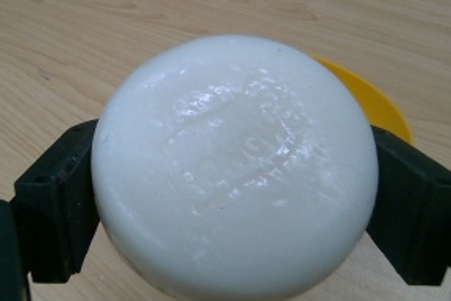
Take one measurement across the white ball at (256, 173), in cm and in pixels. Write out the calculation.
Physical size ≈ 6.3 cm
Endpoints: (92, 173), (376, 173)
Apparent size = 376 - 92 = 284 px
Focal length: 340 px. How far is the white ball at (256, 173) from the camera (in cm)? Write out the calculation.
Depth = focal length * physical size / apparent size = 340 * 6.3 / 284 = 7.5 cm
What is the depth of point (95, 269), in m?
0.195
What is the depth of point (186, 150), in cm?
7.3
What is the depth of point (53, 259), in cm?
6.9
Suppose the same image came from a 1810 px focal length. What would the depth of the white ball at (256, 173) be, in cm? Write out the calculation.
Depth = focal length * physical size / apparent size = 1810 * 6.3 / 284 = 40.2 cm
